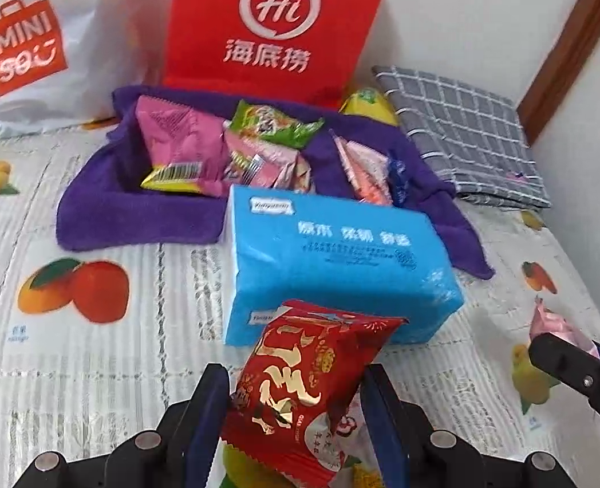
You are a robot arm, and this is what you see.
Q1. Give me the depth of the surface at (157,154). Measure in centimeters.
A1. 28.8

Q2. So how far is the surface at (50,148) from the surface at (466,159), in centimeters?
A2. 53.0

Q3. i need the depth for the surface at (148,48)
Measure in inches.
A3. 15.5

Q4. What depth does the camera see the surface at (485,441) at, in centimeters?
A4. 20.1

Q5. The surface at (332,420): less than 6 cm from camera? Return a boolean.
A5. false

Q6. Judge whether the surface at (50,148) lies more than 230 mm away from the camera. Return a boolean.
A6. true

